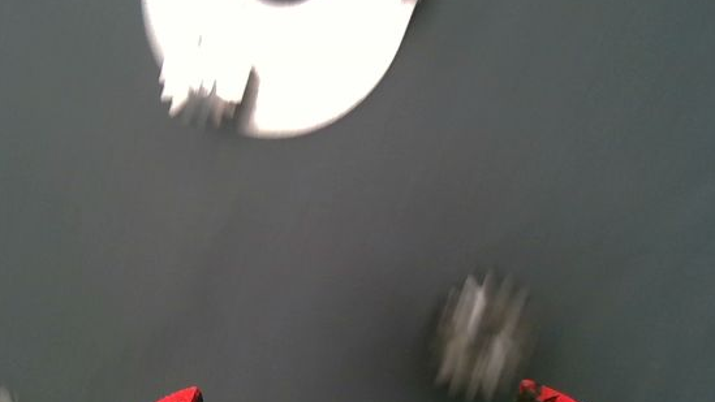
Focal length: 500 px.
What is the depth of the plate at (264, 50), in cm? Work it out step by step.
True size ≈ 11.9 cm
Endpoints: (151, 50), (397, 50)
Size in the image = 397 − 151 = 246 px
Depth = focal length × true size / size in the image = 500 × 11.9 / 246 = 24.2 cm
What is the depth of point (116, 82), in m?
0.24
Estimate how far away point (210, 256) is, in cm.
25.4
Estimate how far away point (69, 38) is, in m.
0.24
